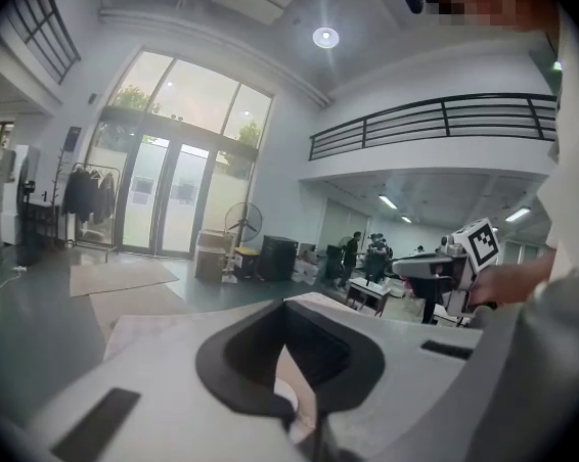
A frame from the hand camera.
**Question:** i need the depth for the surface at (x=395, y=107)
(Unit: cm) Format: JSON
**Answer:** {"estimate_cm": 202.4}

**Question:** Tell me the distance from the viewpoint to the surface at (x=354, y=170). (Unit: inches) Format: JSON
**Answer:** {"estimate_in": 101.0}

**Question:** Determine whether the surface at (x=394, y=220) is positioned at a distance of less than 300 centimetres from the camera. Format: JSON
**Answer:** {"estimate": false}

